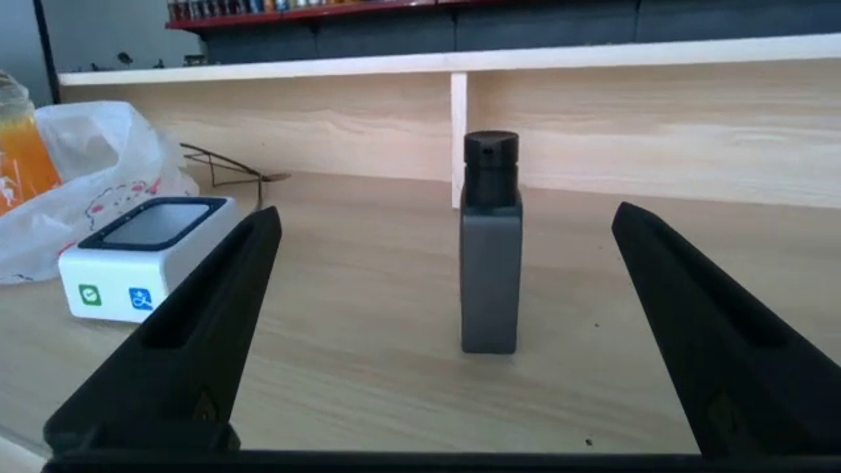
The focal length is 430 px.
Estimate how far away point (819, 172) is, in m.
0.427
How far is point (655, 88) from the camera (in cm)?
45.5
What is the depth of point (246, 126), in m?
0.722
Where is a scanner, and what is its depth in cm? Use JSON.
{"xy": [151, 256], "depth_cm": 30.6}
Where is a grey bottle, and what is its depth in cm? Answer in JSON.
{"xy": [490, 243], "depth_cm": 24.1}
